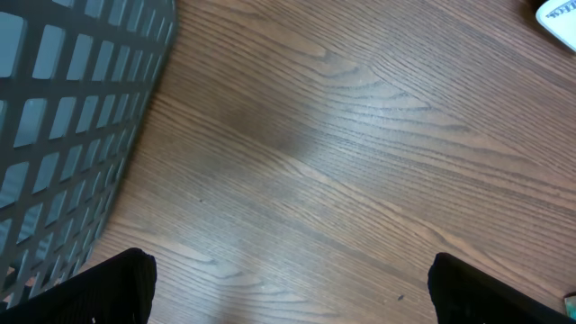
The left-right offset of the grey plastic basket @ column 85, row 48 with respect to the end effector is 0.11 m left.
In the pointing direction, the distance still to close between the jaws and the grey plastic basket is 0.10 m.
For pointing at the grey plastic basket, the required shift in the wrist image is up.
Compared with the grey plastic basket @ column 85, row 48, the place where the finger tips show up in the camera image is lower.
